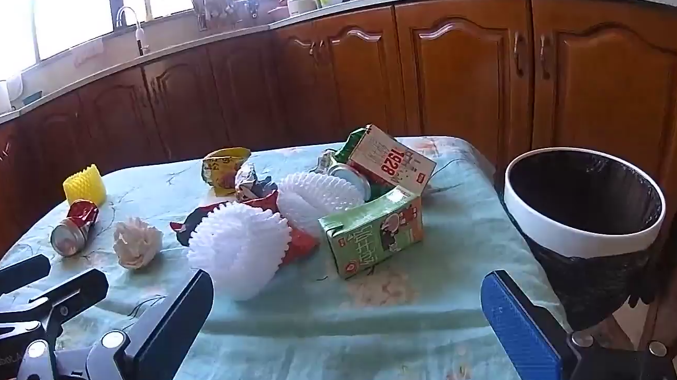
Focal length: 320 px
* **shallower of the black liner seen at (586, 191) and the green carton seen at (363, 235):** the green carton
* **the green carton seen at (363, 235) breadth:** 5 cm
